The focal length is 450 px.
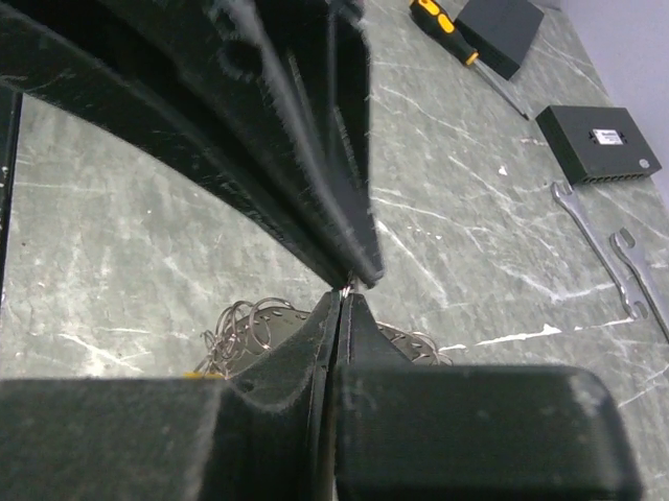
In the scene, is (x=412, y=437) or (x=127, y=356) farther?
(x=127, y=356)

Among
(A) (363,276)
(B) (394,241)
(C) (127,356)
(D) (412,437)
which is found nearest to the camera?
(D) (412,437)

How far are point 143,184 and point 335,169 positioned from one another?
250 mm

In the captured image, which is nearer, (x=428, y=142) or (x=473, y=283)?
(x=473, y=283)

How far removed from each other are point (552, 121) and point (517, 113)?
0.042 m

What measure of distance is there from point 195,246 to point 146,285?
0.043m

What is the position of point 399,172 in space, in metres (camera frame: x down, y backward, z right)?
(-0.074, -0.429, 0.063)

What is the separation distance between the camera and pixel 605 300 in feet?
1.493

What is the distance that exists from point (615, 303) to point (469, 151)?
8.73 inches

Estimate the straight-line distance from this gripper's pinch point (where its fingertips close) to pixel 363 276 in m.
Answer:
0.016

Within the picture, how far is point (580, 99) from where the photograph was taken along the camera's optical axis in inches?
23.92

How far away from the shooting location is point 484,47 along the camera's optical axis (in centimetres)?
54.2

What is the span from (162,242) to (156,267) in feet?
0.063

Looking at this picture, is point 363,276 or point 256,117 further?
point 363,276

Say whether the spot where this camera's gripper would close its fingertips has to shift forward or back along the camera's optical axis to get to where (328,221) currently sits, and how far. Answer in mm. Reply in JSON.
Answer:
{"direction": "back", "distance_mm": 25}

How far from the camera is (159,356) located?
11.50 inches

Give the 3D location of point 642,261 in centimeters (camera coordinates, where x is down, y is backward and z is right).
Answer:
(1.3, -49.7, 35.4)

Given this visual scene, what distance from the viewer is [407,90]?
19.09 inches

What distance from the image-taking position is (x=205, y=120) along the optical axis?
10.6 centimetres

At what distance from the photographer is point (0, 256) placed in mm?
287

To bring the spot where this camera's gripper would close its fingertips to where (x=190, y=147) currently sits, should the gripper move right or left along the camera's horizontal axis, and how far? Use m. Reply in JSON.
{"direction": "left", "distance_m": 0.038}

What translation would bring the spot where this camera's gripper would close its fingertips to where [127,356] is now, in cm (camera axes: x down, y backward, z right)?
(4.7, -13.7, -13.1)

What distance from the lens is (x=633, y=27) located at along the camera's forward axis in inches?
24.19

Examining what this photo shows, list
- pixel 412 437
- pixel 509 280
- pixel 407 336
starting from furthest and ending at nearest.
pixel 509 280 > pixel 407 336 > pixel 412 437

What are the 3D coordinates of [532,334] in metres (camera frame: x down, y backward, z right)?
(0.077, -0.401, 0.181)

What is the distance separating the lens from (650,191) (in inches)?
22.52

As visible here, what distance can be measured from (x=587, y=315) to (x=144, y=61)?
1.517 ft
